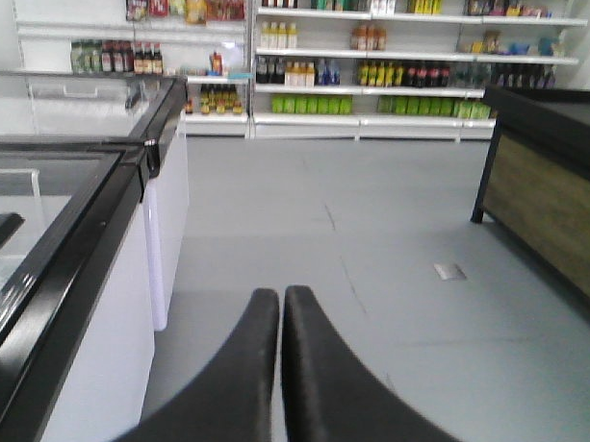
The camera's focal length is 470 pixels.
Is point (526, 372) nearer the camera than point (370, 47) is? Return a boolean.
true
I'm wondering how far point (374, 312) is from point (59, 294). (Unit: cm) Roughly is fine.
~150 cm
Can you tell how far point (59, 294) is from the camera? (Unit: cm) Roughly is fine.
~49 cm
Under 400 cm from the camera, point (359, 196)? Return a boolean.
true
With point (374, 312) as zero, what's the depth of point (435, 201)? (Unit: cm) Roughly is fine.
~104 cm
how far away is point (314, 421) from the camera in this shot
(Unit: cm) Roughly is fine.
~7 cm
